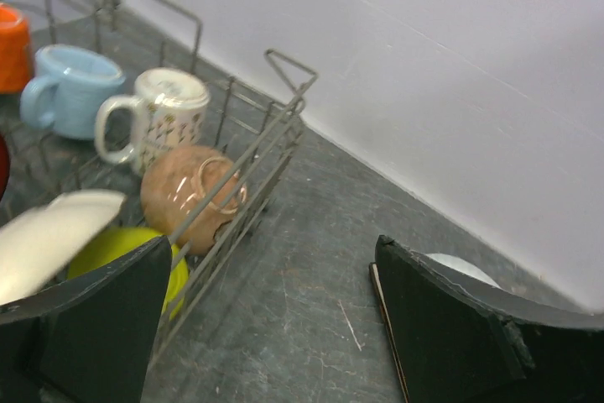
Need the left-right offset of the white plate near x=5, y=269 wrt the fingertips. 14.0 centimeters to the left.
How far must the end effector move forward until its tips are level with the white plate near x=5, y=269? About 1.0 centimeters.
